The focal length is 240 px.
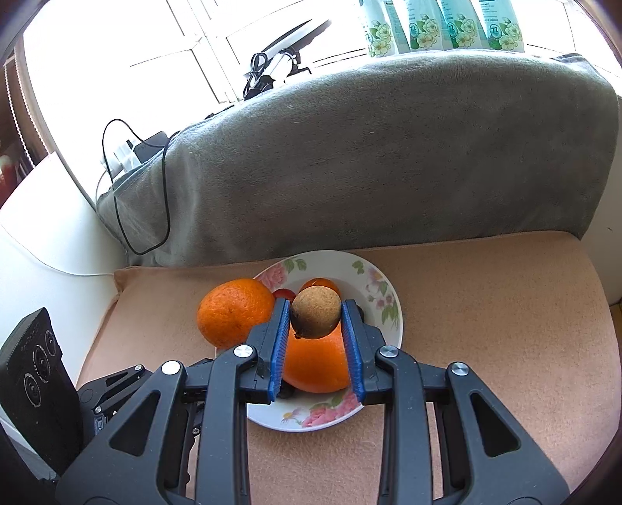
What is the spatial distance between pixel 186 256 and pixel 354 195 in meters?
0.256

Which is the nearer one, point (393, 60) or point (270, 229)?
point (393, 60)

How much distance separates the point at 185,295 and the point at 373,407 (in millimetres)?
316

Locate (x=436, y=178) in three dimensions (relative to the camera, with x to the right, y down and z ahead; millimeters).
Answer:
(101, -55, 171)

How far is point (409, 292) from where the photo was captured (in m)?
0.207

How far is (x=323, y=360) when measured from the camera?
13.9 centimetres

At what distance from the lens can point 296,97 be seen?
15.4 centimetres

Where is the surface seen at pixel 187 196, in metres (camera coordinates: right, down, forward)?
(-0.147, -0.058, 0.252)

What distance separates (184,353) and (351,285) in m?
0.231

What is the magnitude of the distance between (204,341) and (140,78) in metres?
0.841

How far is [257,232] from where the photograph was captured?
0.839 ft

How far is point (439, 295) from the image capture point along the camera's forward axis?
0.193m

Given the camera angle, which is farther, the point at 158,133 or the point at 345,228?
the point at 158,133

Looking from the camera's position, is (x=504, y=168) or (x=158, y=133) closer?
(x=504, y=168)

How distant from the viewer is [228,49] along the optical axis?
2.342ft

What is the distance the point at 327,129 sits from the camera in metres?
0.163

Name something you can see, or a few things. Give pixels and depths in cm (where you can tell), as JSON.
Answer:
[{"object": "white ledge", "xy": [46, 217]}, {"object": "smooth orange", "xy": [317, 368], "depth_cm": 13.9}, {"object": "plate", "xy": [383, 289], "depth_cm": 19.6}]

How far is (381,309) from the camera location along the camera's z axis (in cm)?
18.9
